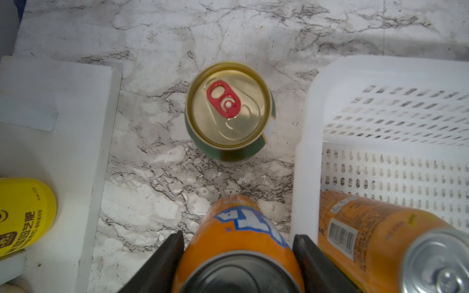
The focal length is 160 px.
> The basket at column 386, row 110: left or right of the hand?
right
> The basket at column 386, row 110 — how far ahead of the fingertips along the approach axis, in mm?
Around 84 mm to go.
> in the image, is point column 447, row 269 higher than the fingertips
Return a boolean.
False.
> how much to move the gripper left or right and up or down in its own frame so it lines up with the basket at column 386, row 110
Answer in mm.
In the gripper's own frame, pointing the fingers straight at the basket at column 386, row 110 calls for a shift of 134 mm to the right and 51 mm up.
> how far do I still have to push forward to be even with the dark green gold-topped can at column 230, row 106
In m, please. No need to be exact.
Close to 0.04 m.
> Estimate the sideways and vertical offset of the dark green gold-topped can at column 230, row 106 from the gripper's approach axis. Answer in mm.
Move 4 mm to the left and 64 mm up.
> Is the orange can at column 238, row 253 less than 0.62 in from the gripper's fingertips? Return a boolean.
False
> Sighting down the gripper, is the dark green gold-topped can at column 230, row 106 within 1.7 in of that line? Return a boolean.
False
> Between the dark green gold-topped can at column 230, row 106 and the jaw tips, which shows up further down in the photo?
In the photo, the jaw tips appear further down.
